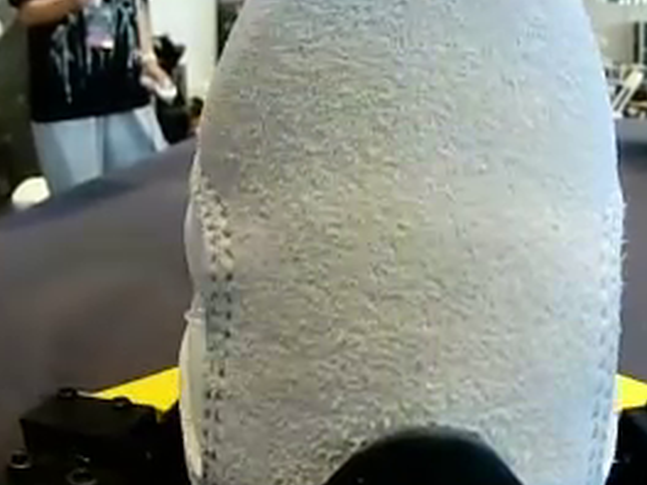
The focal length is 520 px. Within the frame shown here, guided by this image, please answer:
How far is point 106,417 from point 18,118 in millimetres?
3010

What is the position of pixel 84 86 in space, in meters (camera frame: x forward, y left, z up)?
(1.373, 0.724, 0.435)

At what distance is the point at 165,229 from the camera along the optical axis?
338 mm

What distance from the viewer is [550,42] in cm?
6.4

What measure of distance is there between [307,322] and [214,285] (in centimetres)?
1.5

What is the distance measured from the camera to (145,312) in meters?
0.228

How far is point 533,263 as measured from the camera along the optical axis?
0.203ft

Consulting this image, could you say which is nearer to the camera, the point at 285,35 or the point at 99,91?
the point at 285,35

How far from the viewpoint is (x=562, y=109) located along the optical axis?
0.064 meters

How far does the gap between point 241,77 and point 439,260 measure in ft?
0.124

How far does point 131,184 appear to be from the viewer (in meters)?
0.450

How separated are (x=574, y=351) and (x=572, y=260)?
0.012 meters

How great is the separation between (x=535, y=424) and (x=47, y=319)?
22.4cm

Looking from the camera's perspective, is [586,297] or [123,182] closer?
[586,297]

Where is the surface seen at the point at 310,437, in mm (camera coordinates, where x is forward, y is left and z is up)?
(64, 2, -25)

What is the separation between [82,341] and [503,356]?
0.628 ft

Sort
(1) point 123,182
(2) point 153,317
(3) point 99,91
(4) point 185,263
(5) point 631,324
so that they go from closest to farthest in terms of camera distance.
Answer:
(5) point 631,324 → (2) point 153,317 → (4) point 185,263 → (1) point 123,182 → (3) point 99,91

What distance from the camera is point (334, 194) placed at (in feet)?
0.214

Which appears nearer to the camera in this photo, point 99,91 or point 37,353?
point 37,353

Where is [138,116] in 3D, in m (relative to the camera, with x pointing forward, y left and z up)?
(1.515, 0.588, 0.377)

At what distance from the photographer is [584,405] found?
6.2cm

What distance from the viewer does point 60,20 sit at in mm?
1283

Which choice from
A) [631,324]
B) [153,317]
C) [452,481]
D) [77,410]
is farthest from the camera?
[153,317]
